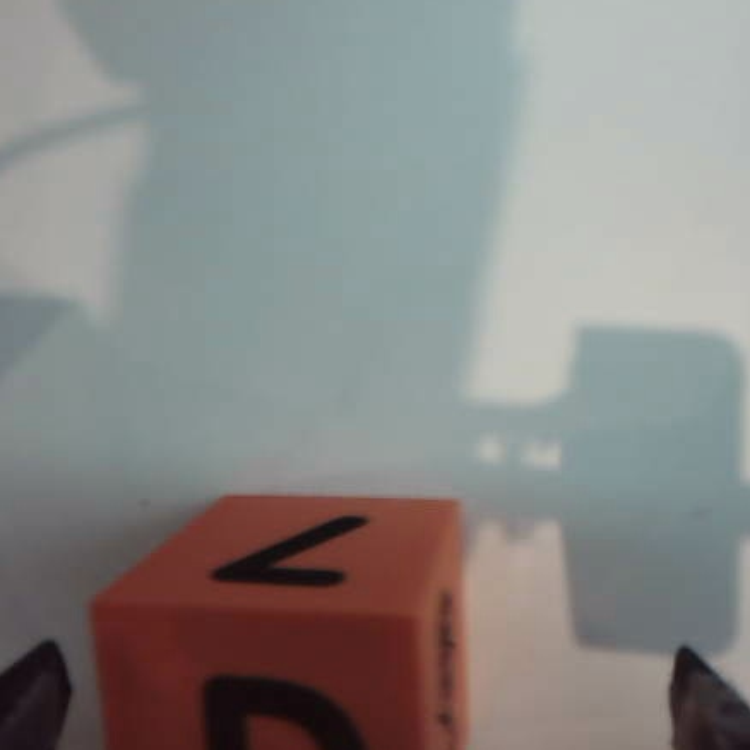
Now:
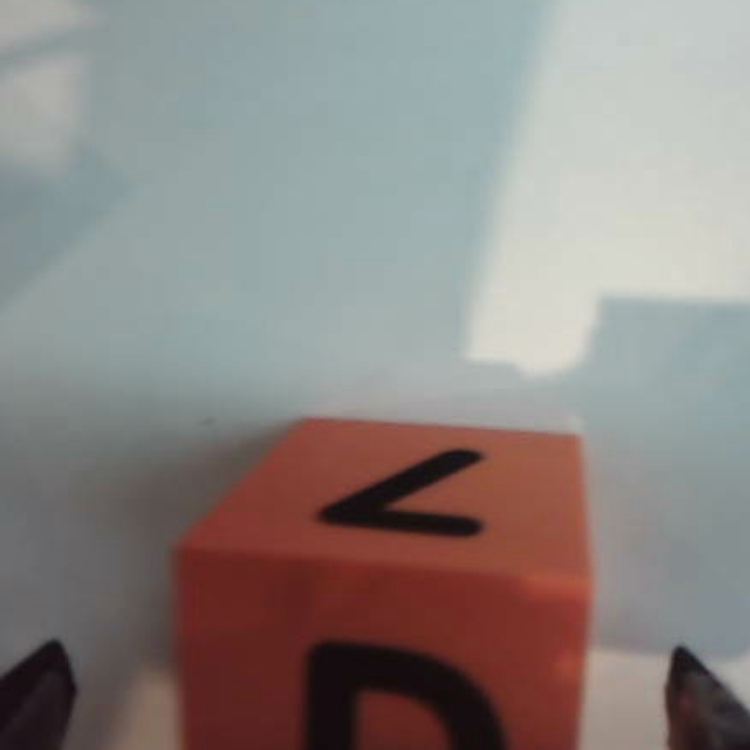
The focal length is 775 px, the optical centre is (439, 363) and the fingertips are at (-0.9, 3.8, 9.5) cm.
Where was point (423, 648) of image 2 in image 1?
[294, 678]
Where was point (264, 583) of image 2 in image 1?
[163, 629]
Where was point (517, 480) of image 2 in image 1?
[386, 539]
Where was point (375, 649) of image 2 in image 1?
[256, 680]
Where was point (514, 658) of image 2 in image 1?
[366, 684]
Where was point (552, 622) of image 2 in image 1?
[393, 653]
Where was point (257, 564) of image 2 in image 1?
[157, 614]
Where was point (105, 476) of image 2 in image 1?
[57, 551]
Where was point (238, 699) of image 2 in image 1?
[149, 727]
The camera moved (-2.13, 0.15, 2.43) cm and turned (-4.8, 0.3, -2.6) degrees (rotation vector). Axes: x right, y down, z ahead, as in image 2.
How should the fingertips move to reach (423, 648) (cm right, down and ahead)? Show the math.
Same point in image 1: (294, 678)
Lens distortion: small
Without the rotation = (294, 678) rotated by (4.8, -0.3, 2.6) degrees = (282, 598)
Disparity in x = 282 - 423 = -141 px
Pixels from centre = 282 - 439 = -157 px
Depth = (focal length * move right - pixels from centre * move ahead) / disparity = (775 * (-2.13) - (-157) * 2.43) / (-141) = (-1650.75 - (-381.51)) / (-141) = -1269.24 / (-141) = 9.0 cm
Right of the camera = (x - centre x) * depth / focal length = (423 - 439) * 9.0 / 775 = -0.2 cm
Down from the camera = (y - centre y) * depth / focal length = (648 - 363) * 9.0 / 775 = 3.3 cm
From the fingertips = (right, down, depth) - fingertips = (-0.2, 3.3, 9.0) - (-0.9, 3.8, 9.5) = (0.7, -0.5, -0.5) cm
Between the fingers? yes
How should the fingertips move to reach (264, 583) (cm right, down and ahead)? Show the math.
Same point in image 1: (163, 629)
Lens distortion: small
Without the rotation = (163, 629) rotated by (4.8, -0.3, 2.6) degrees = (155, 546)
Disparity in x = 155 - 264 = -109 px
Pixels from centre = 155 - 439 = -284 px
Depth = (focal length * move right - pixels from centre * move ahead) / disparity = (775 * (-2.13) - (-284) * 2.43) / (-109) = (-1650.75 - (-690.12)) / (-109) = -960.63 / (-109) = 8.8 cm
Right of the camera = (x - centre x) * depth / focal length = (264 - 439) * 8.8 / 775 = -2.0 cm
Down from the camera = (y - centre y) * depth / focal length = (583 - 363) * 8.8 / 775 = 2.5 cm
From the fingertips = (right, down, depth) - fingertips = (-2.0, 2.5, 8.8) - (-0.9, 3.8, 9.5) = (-1.1, -1.3, -0.7) cm
Between the fingers? maybe
